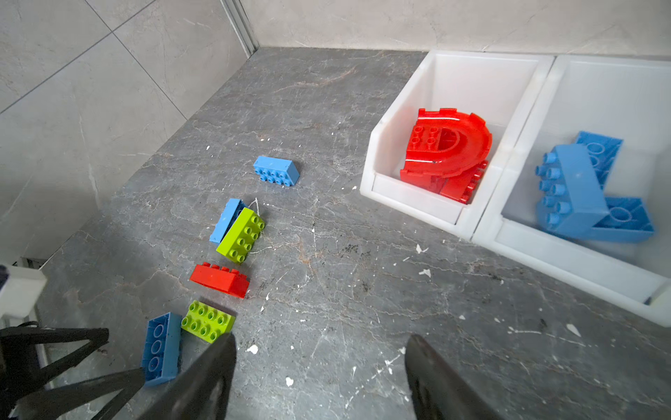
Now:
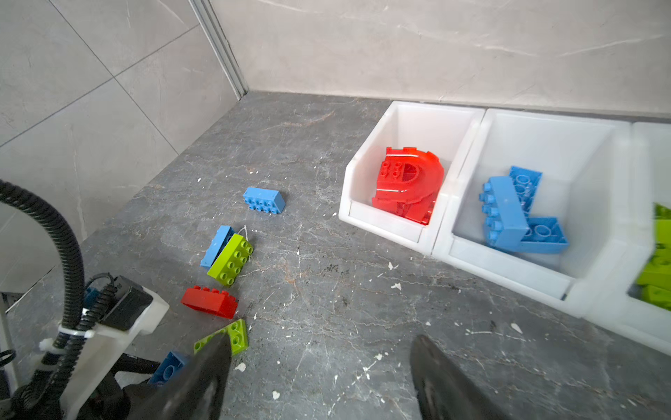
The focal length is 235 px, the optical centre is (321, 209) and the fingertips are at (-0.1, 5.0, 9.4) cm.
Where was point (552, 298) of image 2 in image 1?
[631, 300]
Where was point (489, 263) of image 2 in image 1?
[547, 253]
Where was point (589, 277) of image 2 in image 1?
out of view
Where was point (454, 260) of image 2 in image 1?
[499, 247]
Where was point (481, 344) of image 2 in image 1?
[527, 346]
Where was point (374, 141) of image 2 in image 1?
[405, 101]
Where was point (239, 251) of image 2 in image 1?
[250, 227]
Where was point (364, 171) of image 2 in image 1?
[392, 138]
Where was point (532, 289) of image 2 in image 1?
[603, 288]
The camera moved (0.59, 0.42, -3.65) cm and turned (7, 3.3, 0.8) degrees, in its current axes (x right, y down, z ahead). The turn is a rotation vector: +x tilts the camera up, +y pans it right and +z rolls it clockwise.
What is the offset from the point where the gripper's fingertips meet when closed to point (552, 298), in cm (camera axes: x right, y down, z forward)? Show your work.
Match in image 1: (631, 300)
Lens distortion: small
Without the rotation = (631, 300) rotated by (-7, -3.3, -0.8) degrees = (613, 322)
Disparity in x = 613 - 552 = 61 px
Pixels from centre = 613 - 321 = 292 px
Depth = (focal length * move right - pixels from centre * move ahead) / disparity = (235 * 0.59 - 292 * (-3.65)) / 61 = (138.65 - (-1065.8)) / 61 = 1204.45 / 61 = 19.7 cm
Right of the camera ≈ 19.5 cm
Down from the camera ≈ 7.0 cm
Offset = (right, down, depth) - fingertips = (19.5, 7.0, 19.7) - (-0.1, 5.0, 9.4) = (19.6, 2.0, 10.3) cm
Is that point where the fingertips would close? no
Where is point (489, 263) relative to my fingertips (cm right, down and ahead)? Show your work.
Match in image 1: (547, 253)
Lens distortion: small
Without the rotation = (547, 253) rotated by (-7, -3.3, -0.8) degrees = (529, 277)
Disparity in x = 529 - 489 = 40 px
Pixels from centre = 529 - 321 = 208 px
Depth = (focal length * move right - pixels from centre * move ahead) / disparity = (235 * 0.59 - 208 * (-3.65)) / 40 = (138.65 - (-759.2)) / 40 = 897.85 / 40 = 22.4 cm
Right of the camera ≈ 16.1 cm
Down from the camera ≈ 4.8 cm
Offset = (right, down, depth) - fingertips = (16.1, 4.8, 22.4) - (-0.1, 5.0, 9.4) = (16.2, -0.2, 13.0) cm
Is that point where the fingertips would close? no
